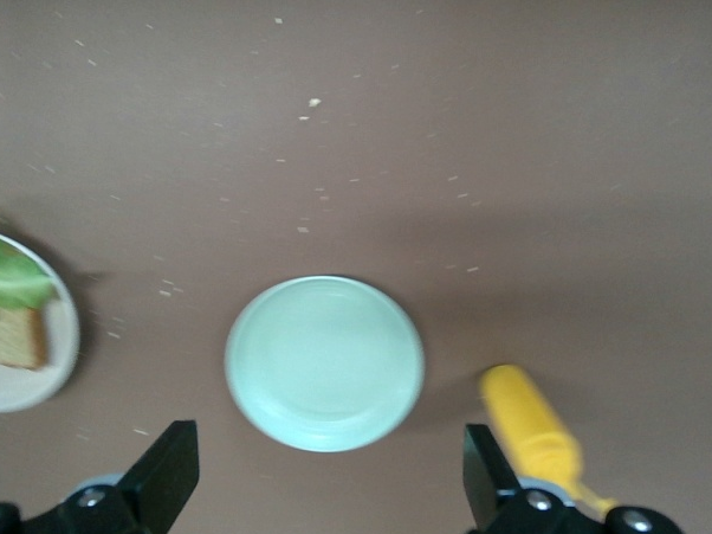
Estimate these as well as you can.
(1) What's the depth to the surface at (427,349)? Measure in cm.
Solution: 49.4 centimetres.
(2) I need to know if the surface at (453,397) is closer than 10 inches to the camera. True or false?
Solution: False.
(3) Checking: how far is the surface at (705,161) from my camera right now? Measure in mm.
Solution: 439 millimetres.
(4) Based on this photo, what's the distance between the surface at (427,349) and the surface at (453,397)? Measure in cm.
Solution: 6.5 centimetres.
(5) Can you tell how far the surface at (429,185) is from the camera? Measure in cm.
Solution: 45.0 centimetres.
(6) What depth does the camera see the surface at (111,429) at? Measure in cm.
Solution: 52.4 centimetres.
